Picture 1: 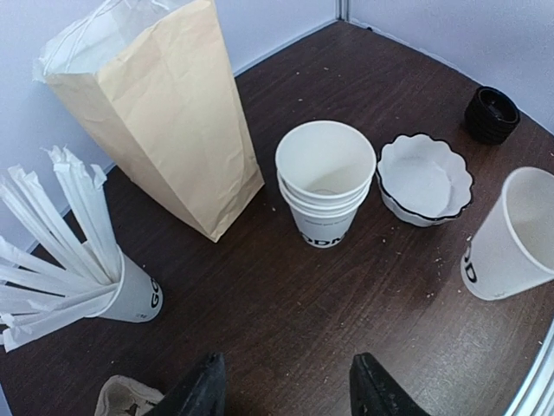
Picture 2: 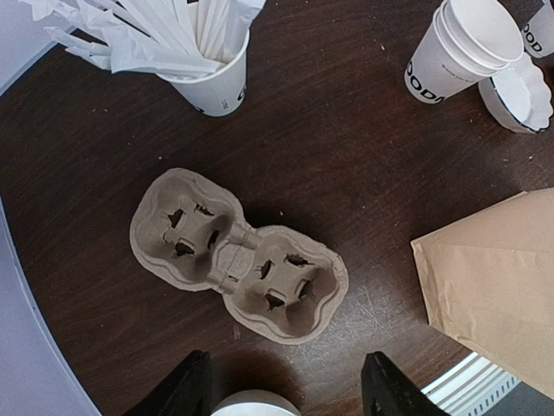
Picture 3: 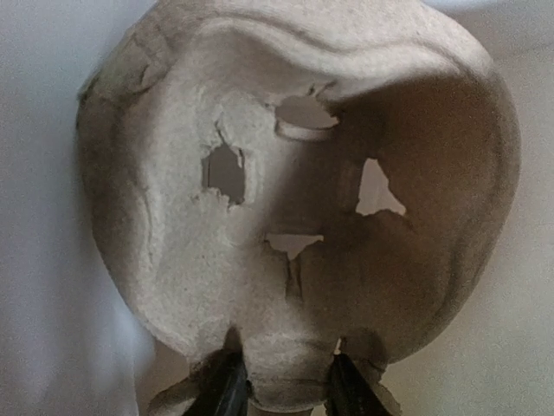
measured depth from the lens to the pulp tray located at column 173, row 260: 7.5 centimetres.
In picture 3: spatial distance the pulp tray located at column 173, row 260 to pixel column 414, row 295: 7.0 centimetres.
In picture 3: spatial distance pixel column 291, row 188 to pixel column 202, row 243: 3.3 centimetres.
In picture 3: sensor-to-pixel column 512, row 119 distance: 5.0 centimetres.
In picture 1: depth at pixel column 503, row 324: 28.2 centimetres.
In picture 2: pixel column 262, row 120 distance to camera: 31.3 centimetres.
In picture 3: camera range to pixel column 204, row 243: 8.7 centimetres.
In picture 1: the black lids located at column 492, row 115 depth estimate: 35.5 centimetres.
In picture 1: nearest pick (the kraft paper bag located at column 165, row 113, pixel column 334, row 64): The kraft paper bag located at column 165, row 113.
